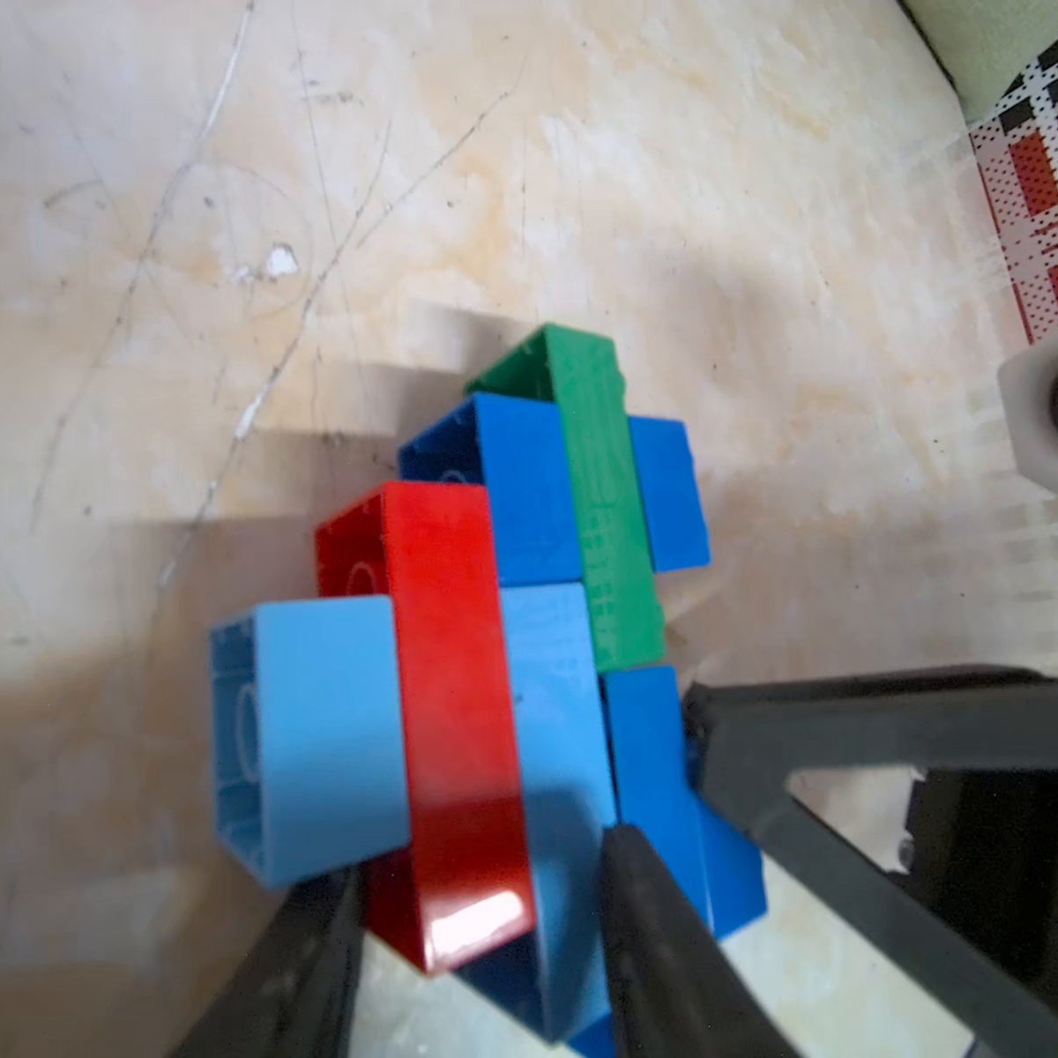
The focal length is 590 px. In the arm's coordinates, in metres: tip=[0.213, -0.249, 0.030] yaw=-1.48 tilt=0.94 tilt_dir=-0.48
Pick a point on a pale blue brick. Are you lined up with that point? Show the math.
Pale blue brick: pixel (551, 695)
Spot straight below the gripper: (480, 859)
Offset right in the picture ≈ 0.006 m
Offset up in the picture ≈ 0.024 m
Picture right, in the arm's axes = (cos(yaw), sin(yaw)) = (cos(-1.48), sin(-1.48)) = (0.091, -0.996)
Picture up, in the arm's axes = (-sin(yaw), cos(yaw)) = (0.996, 0.091)
Move = offset right * picture right + offset up * picture up = 0.006 * (0.091, -0.996) + 0.024 * (0.996, 0.091) = (0.024, -0.004) m
New position = tip + move = (0.213, -0.249) + (0.024, -0.004) = (0.237, -0.253) m
Distance to move = sqrt(0.024^2 + (-0.004)^2) = 0.024 m
Lined up (within 0.02 m)? 0.024 >= 0.02, so no
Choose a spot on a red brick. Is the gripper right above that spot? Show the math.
Red brick: pixel (450, 659)
Spot straight below the gripper: (480, 859)
Offset right in the picture ≈ -0.013 m
Offset up in the picture ≈ 0.028 m
Picture right, in the arm's axes = (cos(yaw), sin(yaw)) = (cos(-1.48), sin(-1.48)) = (0.091, -0.996)
Picture up, in the arm's axes = (-sin(yaw), cos(yaw)) = (0.996, 0.091)
Move = offset right * picture right + offset up * picture up = -0.013 * (0.091, -0.996) + 0.028 * (0.996, 0.091) = (0.027, 0.015) m
New position = tip + move = (0.213, -0.249) + (0.027, 0.015) = (0.240, -0.234) m
Distance to move = sqrt(0.027^2 + 0.015^2) = 0.031 m
Lined up (within 0.02 m)? 0.031 >= 0.02, so no
